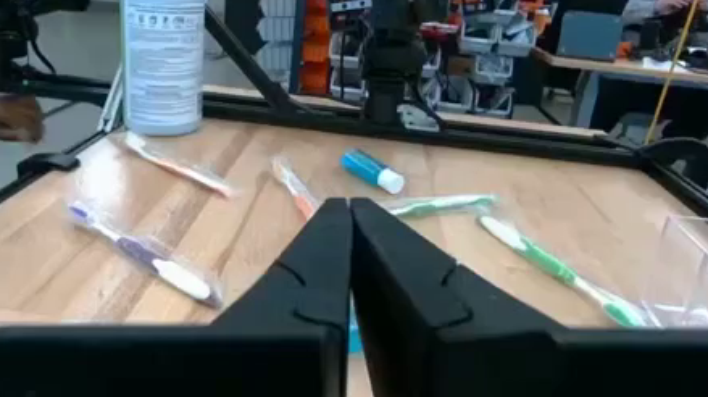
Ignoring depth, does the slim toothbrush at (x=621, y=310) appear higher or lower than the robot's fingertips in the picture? lower
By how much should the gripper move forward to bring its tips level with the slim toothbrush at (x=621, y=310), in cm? 23.0
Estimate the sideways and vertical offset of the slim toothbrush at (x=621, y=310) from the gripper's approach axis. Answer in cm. 23.9 to the right and 21.4 down
